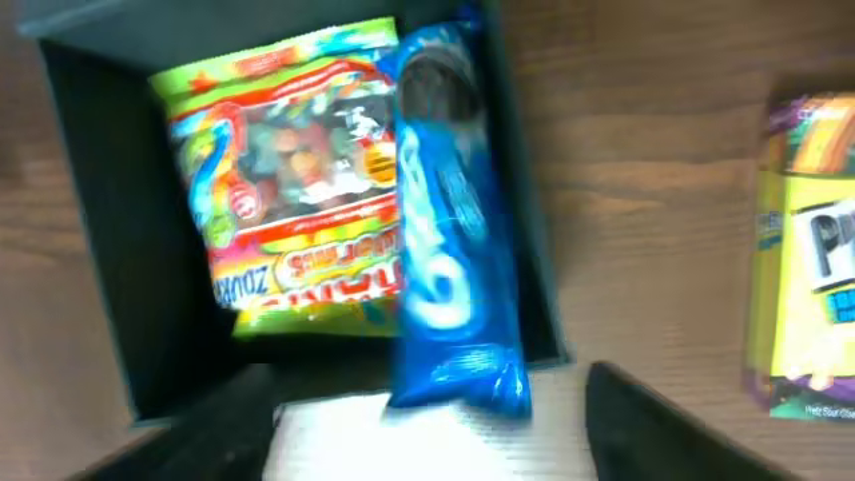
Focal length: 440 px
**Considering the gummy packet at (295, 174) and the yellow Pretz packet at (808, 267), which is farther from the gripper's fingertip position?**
yellow Pretz packet

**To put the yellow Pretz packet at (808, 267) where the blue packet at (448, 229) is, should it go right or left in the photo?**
left

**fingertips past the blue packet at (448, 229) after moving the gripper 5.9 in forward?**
yes

